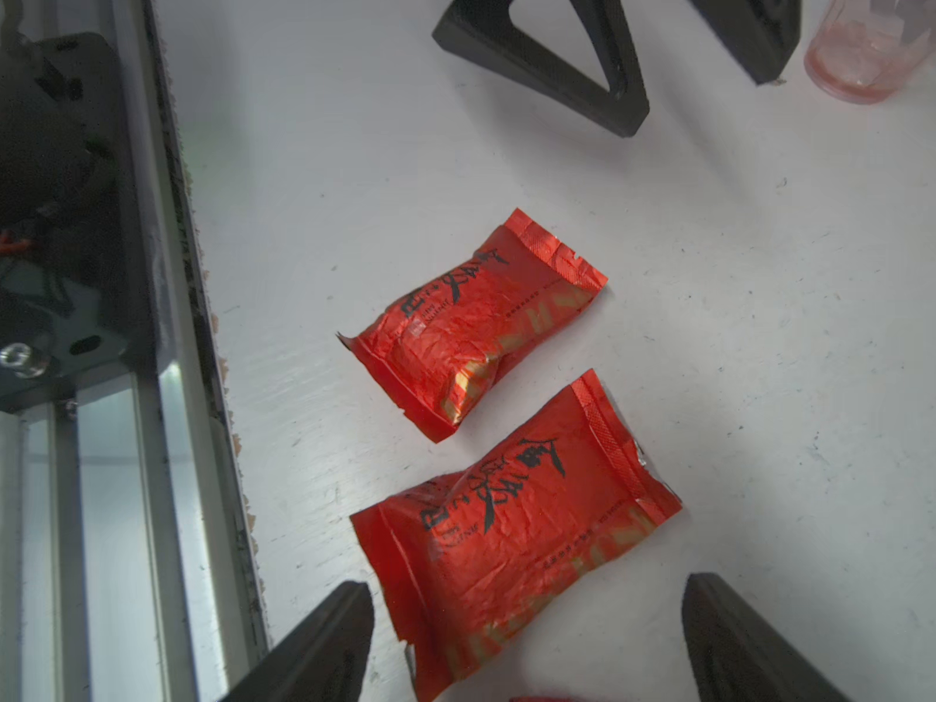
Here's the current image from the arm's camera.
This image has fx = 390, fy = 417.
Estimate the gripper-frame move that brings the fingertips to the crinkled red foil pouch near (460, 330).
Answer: 0.014 m to the left, 0.035 m up and 0.070 m forward
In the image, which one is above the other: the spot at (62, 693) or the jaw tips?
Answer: the jaw tips
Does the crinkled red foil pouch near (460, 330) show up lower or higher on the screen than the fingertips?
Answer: higher
